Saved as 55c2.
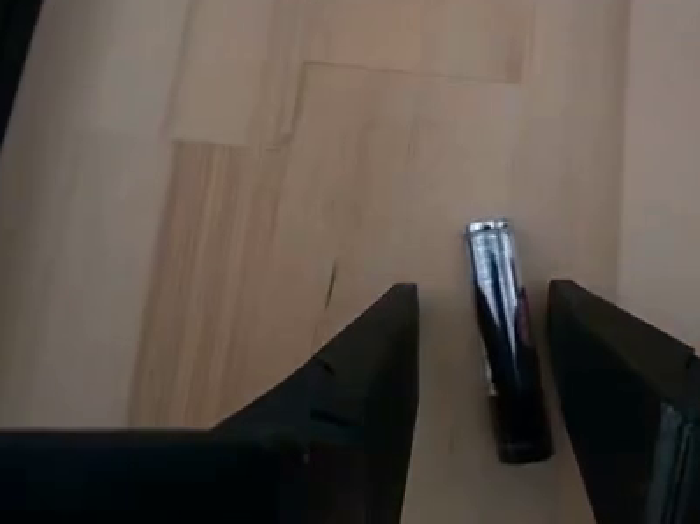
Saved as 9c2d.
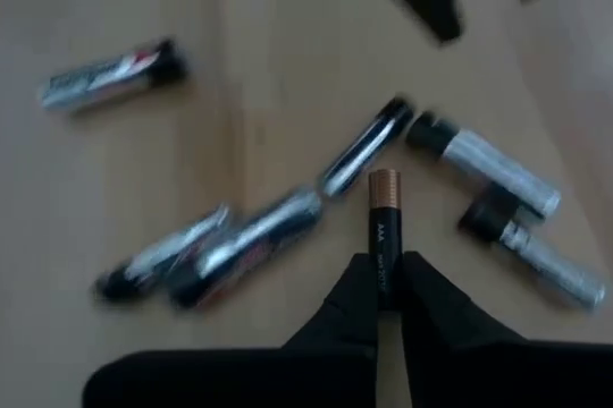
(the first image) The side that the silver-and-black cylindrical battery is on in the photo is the right.
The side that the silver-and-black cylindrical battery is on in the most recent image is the left.
